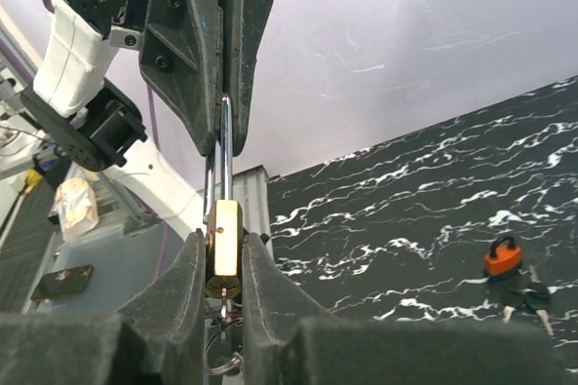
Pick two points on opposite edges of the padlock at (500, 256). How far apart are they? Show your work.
Real size ~ 4.5 cm
Opposite edges: (484, 256), (521, 256)
Size in the image = 521 - 484 = 37 px
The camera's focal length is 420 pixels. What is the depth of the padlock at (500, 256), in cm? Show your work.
Distance = focal length * real size / size in the image = 420 * 4.5 / 37 = 51.1 cm
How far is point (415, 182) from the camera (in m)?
0.734
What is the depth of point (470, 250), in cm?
60.6
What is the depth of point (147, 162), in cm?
54.6
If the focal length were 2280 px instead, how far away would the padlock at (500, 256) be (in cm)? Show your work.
Distance = focal length * real size / size in the image = 2280 * 4.5 / 37 = 277.3 cm
